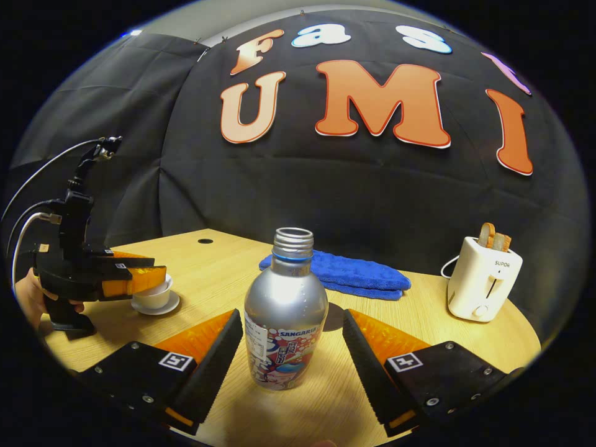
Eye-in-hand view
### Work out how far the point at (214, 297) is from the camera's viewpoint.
323 millimeters

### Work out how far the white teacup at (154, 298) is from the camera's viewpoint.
232 millimeters

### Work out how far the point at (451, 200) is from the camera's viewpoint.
393 millimeters

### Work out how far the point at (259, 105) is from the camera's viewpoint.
549 millimeters

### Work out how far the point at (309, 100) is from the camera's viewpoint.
475 millimeters

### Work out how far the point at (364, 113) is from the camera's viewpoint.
420 millimeters

